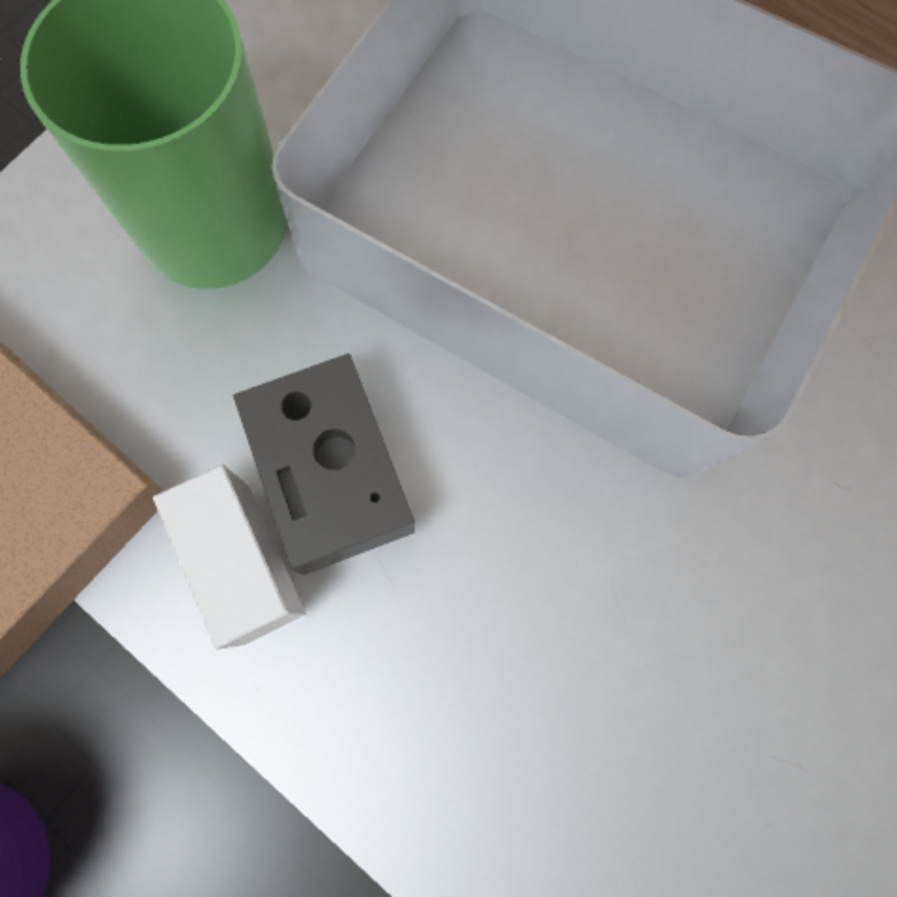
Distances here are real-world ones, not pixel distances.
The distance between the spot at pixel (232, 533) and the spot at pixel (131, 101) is 0.195 m.
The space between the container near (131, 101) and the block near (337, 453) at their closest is 0.066 m.
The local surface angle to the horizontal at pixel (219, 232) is 89 degrees.
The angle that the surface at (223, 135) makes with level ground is 90 degrees.
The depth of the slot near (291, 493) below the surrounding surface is 0.006 m.
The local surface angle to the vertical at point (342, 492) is 90 degrees.
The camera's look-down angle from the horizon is 76 degrees.
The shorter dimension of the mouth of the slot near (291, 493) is 0.006 m.
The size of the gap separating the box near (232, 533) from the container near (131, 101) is 0.098 m.
